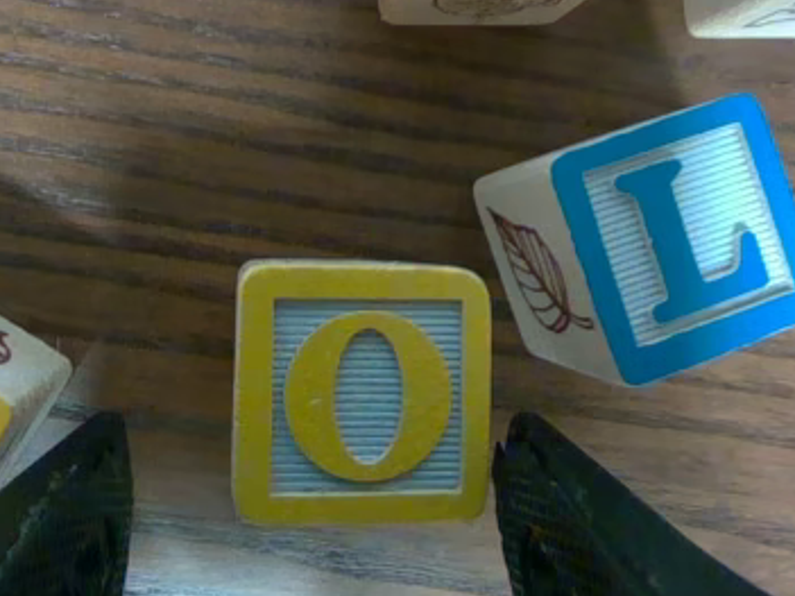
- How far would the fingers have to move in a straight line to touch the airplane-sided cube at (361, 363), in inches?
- 0.8 in
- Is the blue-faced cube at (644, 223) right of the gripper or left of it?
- Right
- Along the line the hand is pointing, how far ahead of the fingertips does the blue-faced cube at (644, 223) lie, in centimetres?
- 0.9 cm
